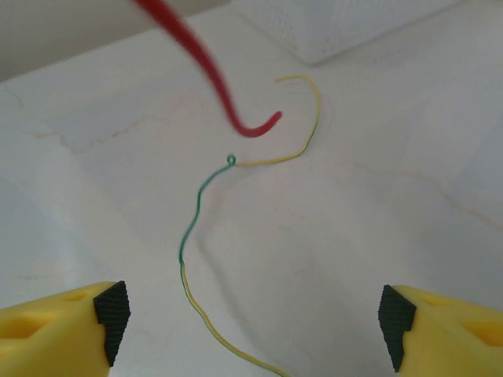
**Question:** Suppose you drive the end effector forward by 10 centimetres. Would you still come up short of the small knot? Reply YES or NO.
**Answer:** YES

**Question:** Tell me the sideways offset of the small knot relative to the end effector. Report lengths in cm. Tell me briefly.
**Answer:** Looks like 2.1 centimetres to the left.

